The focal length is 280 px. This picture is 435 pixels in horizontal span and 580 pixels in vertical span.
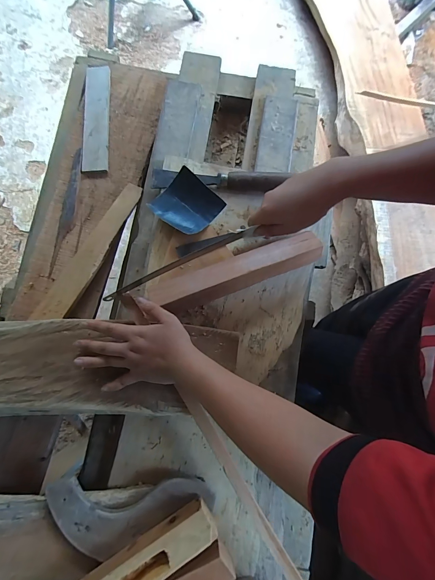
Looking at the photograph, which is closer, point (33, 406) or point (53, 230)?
point (33, 406)

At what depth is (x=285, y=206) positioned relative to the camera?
333mm

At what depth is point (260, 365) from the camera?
0.469 m

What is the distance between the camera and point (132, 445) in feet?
1.453

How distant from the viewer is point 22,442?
474 mm

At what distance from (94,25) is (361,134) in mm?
1447

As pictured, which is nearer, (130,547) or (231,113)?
(130,547)

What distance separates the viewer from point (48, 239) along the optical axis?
0.538 meters

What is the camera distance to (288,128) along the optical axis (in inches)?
21.94

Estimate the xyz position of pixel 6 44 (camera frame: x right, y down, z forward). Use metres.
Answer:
(-1.041, -1.210, 1.404)

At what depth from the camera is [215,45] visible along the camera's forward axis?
148.4cm

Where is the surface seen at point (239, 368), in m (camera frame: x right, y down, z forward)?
(0.036, 0.128, 0.466)

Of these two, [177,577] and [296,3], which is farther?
[296,3]

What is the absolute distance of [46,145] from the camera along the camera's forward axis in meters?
1.311

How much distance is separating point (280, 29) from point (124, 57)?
2.666ft

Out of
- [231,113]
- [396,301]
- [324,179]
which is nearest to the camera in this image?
[324,179]

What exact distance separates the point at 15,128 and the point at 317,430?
1.706 m

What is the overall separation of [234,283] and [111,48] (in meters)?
1.672

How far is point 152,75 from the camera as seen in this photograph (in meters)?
0.627

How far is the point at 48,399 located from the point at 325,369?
0.538m

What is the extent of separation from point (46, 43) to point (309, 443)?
2017mm

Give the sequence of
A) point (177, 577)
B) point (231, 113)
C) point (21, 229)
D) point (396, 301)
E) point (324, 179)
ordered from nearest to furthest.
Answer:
point (324, 179) < point (177, 577) < point (396, 301) < point (231, 113) < point (21, 229)

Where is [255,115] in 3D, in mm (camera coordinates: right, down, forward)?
(77, -354, 576)
